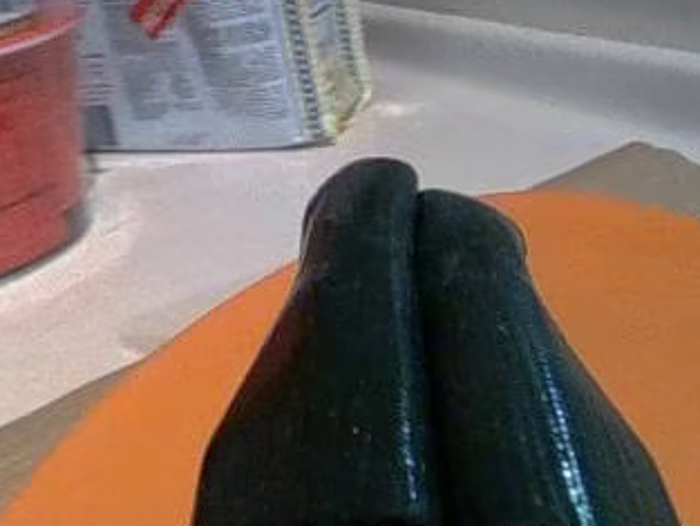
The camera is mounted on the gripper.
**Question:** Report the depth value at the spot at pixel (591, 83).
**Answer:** 15.6 in

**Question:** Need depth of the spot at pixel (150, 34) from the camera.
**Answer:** 15.3 in

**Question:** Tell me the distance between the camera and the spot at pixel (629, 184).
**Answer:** 13.3 in

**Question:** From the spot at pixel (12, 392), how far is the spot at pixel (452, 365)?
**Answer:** 8.7 in

